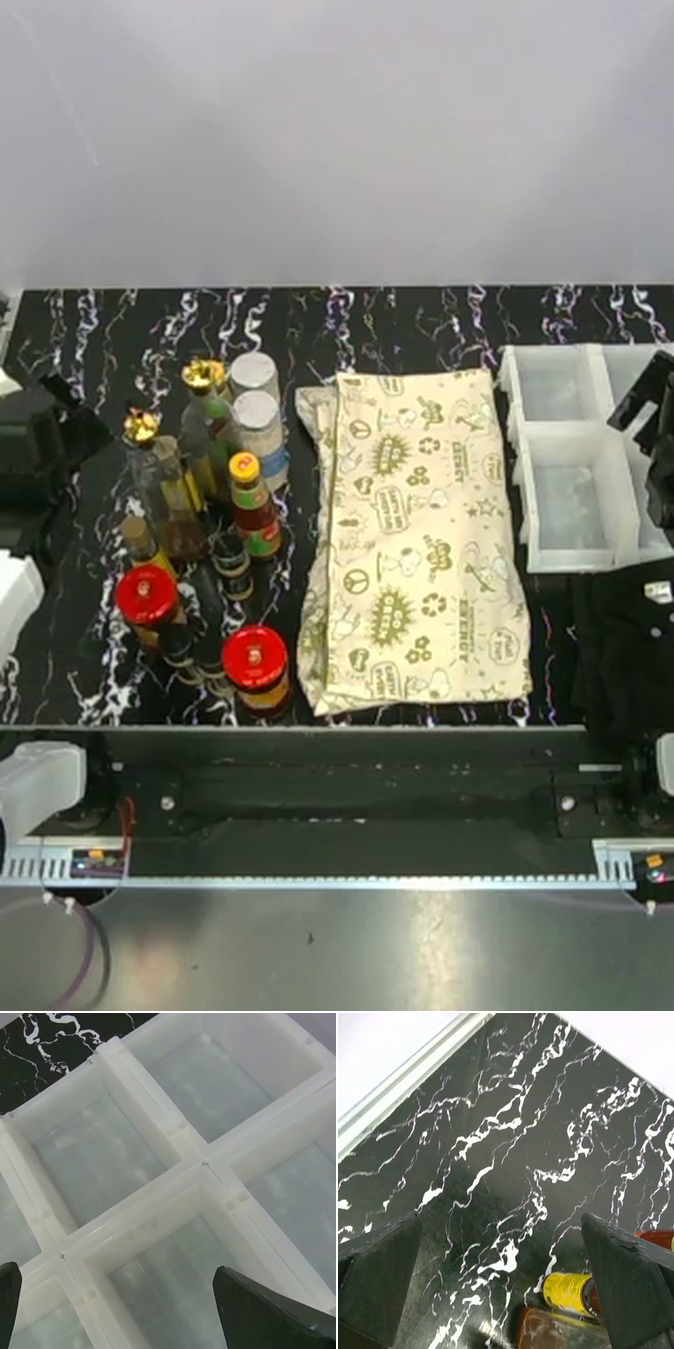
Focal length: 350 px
From the wrist camera view, how far is the bins seen at 136,1204 from the fingertips? Give it in centimeters. Number only.
Answer:
10.7
